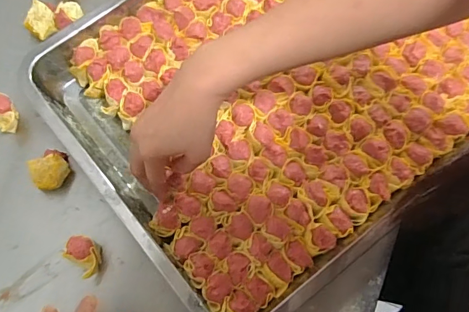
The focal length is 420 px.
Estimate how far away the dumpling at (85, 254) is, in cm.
44.0
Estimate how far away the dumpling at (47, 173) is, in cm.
46.9
